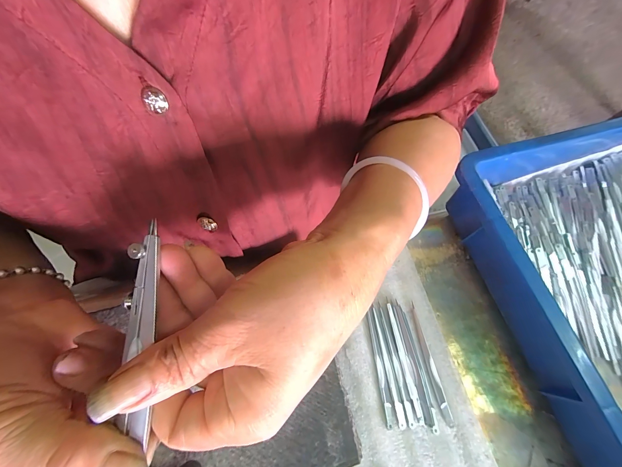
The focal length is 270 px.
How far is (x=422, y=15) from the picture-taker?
0.540ft

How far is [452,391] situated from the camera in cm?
25.2

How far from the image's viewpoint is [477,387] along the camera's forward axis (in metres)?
0.26

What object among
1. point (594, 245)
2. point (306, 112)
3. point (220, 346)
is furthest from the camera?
point (594, 245)

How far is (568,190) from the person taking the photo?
1.032ft

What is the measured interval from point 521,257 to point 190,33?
27.8 cm

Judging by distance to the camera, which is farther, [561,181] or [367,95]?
[561,181]

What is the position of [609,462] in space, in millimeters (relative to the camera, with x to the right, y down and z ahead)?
(213, 164, 195)

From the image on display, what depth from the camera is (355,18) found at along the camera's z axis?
16.4 cm

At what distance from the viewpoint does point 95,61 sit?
0.428 ft

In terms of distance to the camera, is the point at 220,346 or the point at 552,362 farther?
the point at 552,362

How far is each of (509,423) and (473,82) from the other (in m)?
0.29

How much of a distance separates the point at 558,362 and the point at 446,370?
0.277 ft

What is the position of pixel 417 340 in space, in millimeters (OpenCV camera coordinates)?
(105, 104, 267)

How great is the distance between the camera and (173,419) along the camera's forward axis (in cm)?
11.6

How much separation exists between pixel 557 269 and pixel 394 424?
0.727 ft

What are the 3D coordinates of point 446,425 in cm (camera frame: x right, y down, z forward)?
(12.0, 17.0, 24.2)

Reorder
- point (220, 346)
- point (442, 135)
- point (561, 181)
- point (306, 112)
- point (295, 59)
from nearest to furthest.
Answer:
1. point (220, 346)
2. point (295, 59)
3. point (306, 112)
4. point (442, 135)
5. point (561, 181)

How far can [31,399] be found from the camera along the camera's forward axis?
10.7 centimetres

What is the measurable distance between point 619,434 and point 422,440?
13.0 cm

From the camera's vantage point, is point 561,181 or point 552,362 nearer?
point 552,362

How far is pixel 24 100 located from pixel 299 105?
0.450ft

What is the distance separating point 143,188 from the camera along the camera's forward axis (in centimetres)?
17.0
